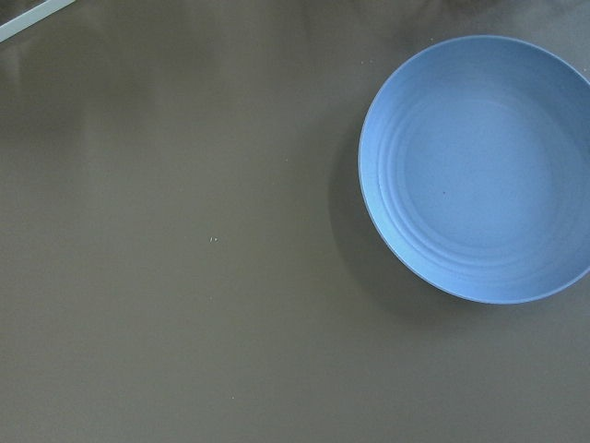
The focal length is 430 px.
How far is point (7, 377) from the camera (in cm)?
34.4
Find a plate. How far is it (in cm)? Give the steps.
Pixel: (474, 149)
Opposite edges: (474, 36), (474, 300)
Size in the image = 300 - 36 = 264 px
True size ≈ 22.4 cm
Distance = focal length · true size / size in the image = 430 · 22.4 / 264 = 36.5 cm
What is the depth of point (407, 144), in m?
0.376
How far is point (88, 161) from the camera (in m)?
0.367
